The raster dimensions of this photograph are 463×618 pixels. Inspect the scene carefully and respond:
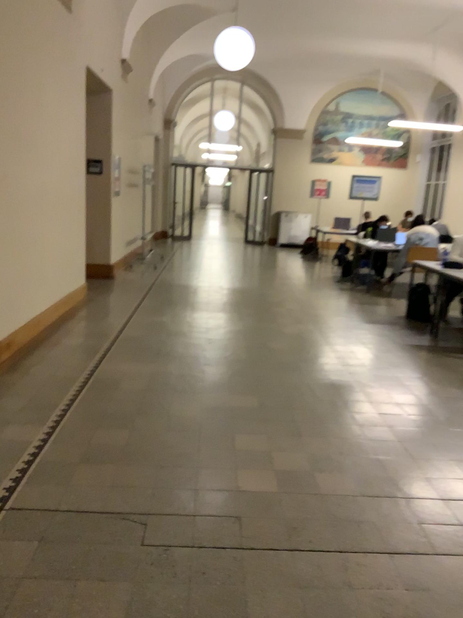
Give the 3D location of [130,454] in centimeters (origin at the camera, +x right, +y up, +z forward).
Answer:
(-52, -79, 269)

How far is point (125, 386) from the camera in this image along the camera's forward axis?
141 inches

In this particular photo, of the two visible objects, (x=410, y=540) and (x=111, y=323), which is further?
(x=111, y=323)

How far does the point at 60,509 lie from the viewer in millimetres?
2193

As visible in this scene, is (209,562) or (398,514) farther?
(398,514)

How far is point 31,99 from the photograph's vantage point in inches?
155

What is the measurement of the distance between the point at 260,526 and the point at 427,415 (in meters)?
1.74

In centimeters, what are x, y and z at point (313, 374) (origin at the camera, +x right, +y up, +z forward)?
(66, -57, 409)

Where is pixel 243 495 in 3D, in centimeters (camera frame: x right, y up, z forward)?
(6, -89, 240)

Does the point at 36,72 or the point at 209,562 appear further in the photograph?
the point at 36,72

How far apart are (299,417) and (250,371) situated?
835 millimetres

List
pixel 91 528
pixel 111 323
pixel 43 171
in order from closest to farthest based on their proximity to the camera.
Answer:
pixel 91 528, pixel 43 171, pixel 111 323

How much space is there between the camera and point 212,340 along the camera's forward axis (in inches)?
187

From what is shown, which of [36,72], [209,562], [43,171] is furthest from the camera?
[43,171]

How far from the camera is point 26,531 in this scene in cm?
205

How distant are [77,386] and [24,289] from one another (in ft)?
3.53

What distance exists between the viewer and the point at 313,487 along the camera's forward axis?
2496mm

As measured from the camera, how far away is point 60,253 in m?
4.86

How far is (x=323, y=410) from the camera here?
3.41 m

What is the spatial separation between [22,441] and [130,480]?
0.70 metres

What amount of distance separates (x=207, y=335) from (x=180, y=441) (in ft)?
6.78

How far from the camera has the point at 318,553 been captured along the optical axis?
2.04 meters

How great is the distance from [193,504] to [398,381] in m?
2.32
